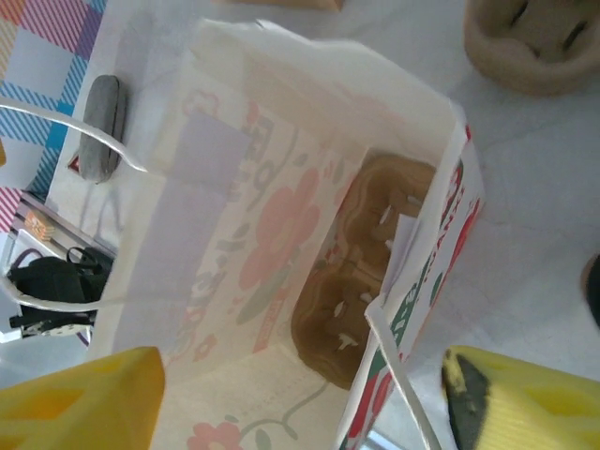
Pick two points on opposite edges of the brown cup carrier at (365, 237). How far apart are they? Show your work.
True size ≈ 21.7 cm
Endpoints: (313, 370), (398, 155)
Apparent size = √((398 − 313)² + (370 − 155)²) = 231 px
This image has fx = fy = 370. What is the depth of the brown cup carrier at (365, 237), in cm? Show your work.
Distance from the camera = focal length × true size / apparent size = 370 × 21.7 / 231 = 34.8 cm
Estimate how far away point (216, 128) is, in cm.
18.1
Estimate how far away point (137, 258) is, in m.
0.179
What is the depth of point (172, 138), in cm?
16.7
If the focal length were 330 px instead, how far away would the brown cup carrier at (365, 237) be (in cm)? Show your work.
Distance from the camera = focal length × true size / apparent size = 330 × 21.7 / 231 = 31.0 cm
